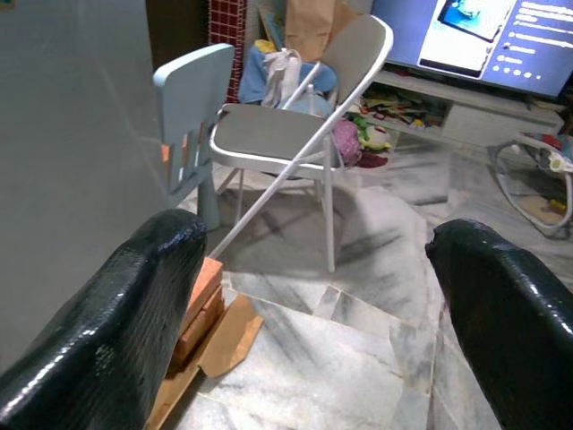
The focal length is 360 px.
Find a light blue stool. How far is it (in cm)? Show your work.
Position in the image: (195, 96)
Edges: (182, 200), (194, 51)
Apparent size = sqrt((194 - 182)^2 + (200 - 51)^2) = 149 px
Real size ≈ 39.0 cm
Distance from the camera = focal length * real size / apparent size = 360 * 39.0 / 149 = 94.2 cm
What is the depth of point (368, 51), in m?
0.892
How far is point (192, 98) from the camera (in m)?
0.855
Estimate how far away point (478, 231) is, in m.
0.086
